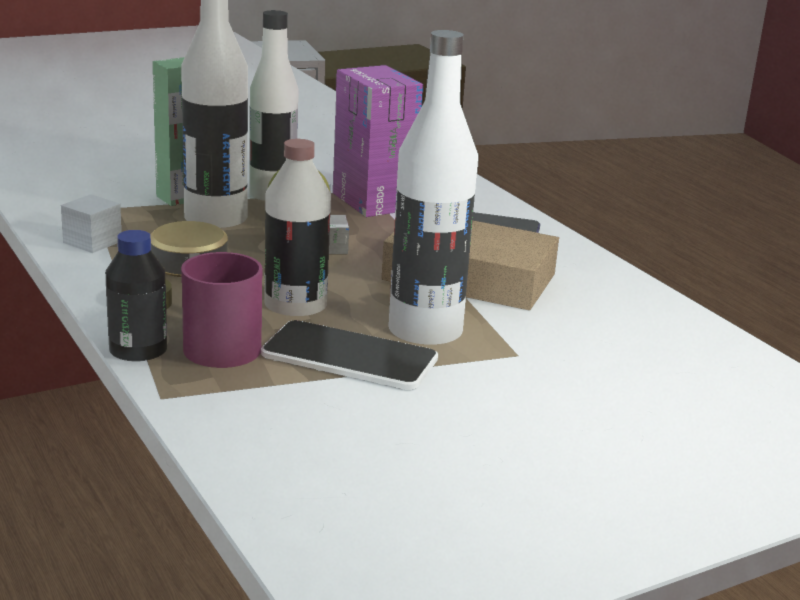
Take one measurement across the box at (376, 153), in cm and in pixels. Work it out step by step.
Actual size ≈ 18.5 cm
Edges: (374, 215), (380, 66)
Size in pixels = sqrt((380 - 374)^2 + (215 - 66)^2) = 149 px
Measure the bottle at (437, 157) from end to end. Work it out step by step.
Actual size ≈ 30.5 cm
Edges: (422, 343), (449, 30)
Size in pixels = sqrt((449 - 422)^2 + (343 - 30)^2) = 314 px
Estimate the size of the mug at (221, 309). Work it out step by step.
Actual size ≈ 11.4 cm
Edges: (221, 252), (221, 367)
Size in pixels = 367 - 252 = 115 px
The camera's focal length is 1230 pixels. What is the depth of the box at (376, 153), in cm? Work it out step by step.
Depth = focal length * actual size / size in pixels = 1230 * 18.5 / 149 = 152.7 cm
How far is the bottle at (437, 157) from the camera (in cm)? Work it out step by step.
Depth = focal length * actual size / size in pixels = 1230 * 30.5 / 314 = 119.5 cm
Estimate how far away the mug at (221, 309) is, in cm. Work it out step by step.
Depth = focal length * actual size / size in pixels = 1230 * 11.4 / 115 = 121.9 cm
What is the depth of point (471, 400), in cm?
112.3
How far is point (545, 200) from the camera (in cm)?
374.4
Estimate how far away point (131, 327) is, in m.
1.138
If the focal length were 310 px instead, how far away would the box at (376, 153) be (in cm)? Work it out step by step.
Depth = focal length * actual size / size in pixels = 310 * 18.5 / 149 = 38.5 cm
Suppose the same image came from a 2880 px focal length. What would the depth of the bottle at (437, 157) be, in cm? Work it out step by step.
Depth = focal length * actual size / size in pixels = 2880 * 30.5 / 314 = 279.7 cm
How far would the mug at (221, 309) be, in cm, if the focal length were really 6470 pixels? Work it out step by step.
Depth = focal length * actual size / size in pixels = 6470 * 11.4 / 115 = 641.4 cm
